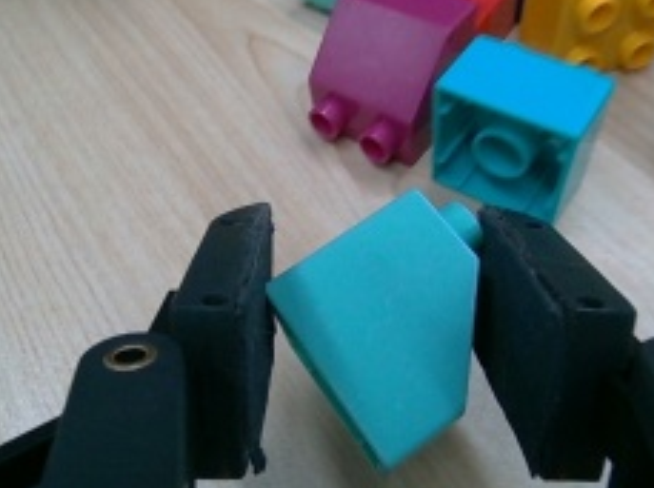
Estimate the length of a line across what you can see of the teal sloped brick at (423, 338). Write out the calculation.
Actual size ≈ 3.0 cm
Opposite edges: (350, 228), (465, 401)
Size in the image = sqrt((465 - 350)^2 + (401 - 228)^2) = 208 px
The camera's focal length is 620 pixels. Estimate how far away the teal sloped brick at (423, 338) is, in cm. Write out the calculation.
Depth = focal length * actual size / size in the image = 620 * 3.0 / 208 = 8.9 cm
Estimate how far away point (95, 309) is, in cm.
14.5
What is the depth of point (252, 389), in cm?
8.0
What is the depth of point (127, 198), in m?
0.16
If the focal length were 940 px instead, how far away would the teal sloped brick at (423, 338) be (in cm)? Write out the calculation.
Depth = focal length * actual size / size in the image = 940 * 3.0 / 208 = 13.6 cm
